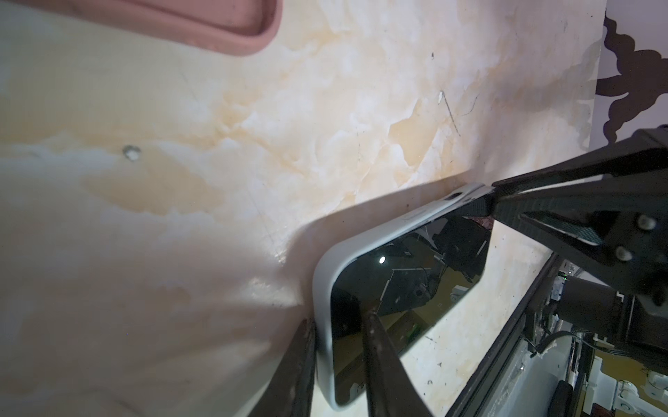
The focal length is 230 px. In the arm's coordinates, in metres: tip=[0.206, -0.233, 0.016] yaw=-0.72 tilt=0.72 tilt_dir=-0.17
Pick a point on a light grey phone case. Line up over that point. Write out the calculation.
Light grey phone case: pixel (321, 275)
Going straight down, the gripper lands at: (336, 333)
Gap right in the picture ≈ -0.007 m
Gap up in the picture ≈ 0.026 m
Picture right, in the arm's axes = (cos(yaw), sin(yaw)) = (cos(-0.72), sin(-0.72)) = (0.752, -0.659)
Picture up, in the arm's axes = (-sin(yaw), cos(yaw)) = (0.659, 0.752)
Move = gap right * picture right + gap up * picture up = -0.007 * (0.752, -0.659) + 0.026 * (0.659, 0.752) = (0.012, 0.024) m
Target = tip + move = (0.206, -0.233) + (0.012, 0.024) = (0.218, -0.209) m
Distance to move = sqrt(0.012^2 + 0.024^2) = 0.027 m
Lined up already (within 0.02 m)? 0.027 >= 0.02, so no
